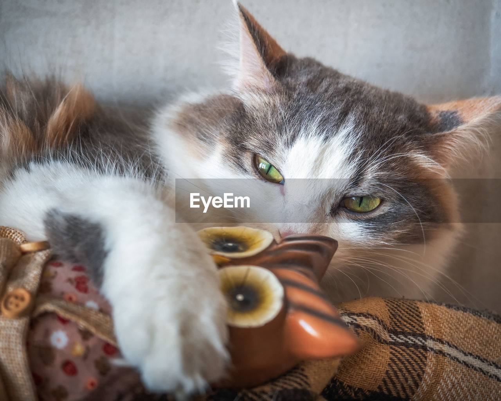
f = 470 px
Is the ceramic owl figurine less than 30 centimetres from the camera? Yes
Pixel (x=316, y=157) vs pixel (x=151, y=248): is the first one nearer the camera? No
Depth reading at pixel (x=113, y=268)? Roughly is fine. Somewhere near 22 centimetres.
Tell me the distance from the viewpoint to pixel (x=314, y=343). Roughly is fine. 21 centimetres or so.
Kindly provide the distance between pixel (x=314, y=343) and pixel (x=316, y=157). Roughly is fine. Around 14 centimetres, point to point.
